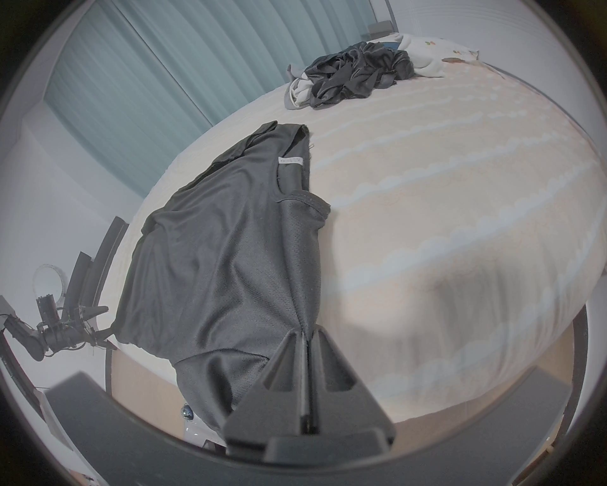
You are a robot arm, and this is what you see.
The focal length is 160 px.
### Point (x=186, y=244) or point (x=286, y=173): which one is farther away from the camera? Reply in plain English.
Probably point (x=186, y=244).

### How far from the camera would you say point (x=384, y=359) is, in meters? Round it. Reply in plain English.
Roughly 0.08 m.

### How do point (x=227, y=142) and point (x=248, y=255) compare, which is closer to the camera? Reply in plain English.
Point (x=248, y=255) is the nearer one.

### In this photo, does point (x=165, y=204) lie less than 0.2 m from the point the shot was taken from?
no

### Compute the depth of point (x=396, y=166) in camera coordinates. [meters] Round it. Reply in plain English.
Estimated at 0.15 m.

